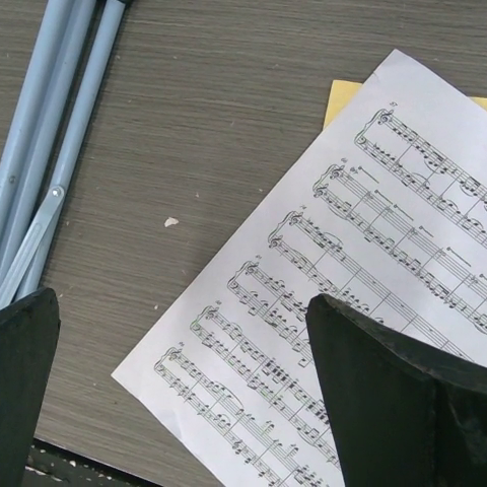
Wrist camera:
- Relative to where the hand is now, is the sheet @ column 421, row 220 left or right?
- right
- how far ahead along the gripper direction is the sheet @ column 421, row 220
Don't use digits.
- one hundred ten millimetres
